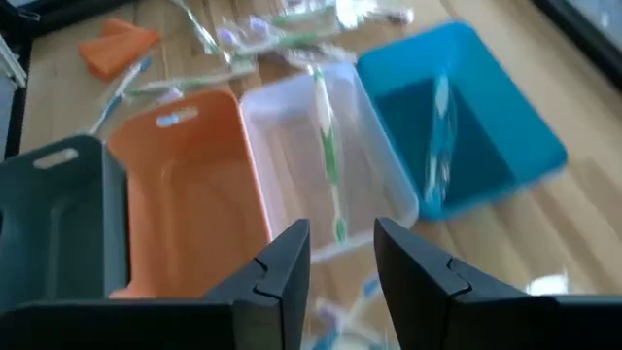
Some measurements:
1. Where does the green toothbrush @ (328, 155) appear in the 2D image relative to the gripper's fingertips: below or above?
above
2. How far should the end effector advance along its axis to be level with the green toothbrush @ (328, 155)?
21.0cm
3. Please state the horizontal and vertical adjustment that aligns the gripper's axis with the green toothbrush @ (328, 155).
right: 0.1cm, down: 3.7cm
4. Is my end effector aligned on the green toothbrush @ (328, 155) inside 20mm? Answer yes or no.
no
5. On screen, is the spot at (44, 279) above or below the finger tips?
below
